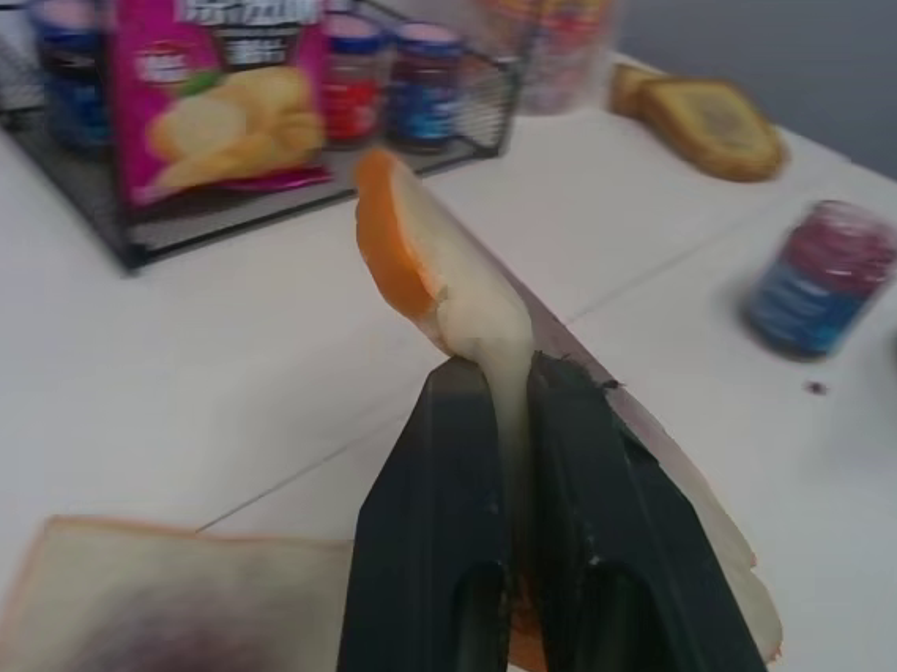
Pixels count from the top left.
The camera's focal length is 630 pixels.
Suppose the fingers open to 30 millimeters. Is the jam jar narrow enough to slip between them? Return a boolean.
false
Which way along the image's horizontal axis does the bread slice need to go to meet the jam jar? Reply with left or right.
left
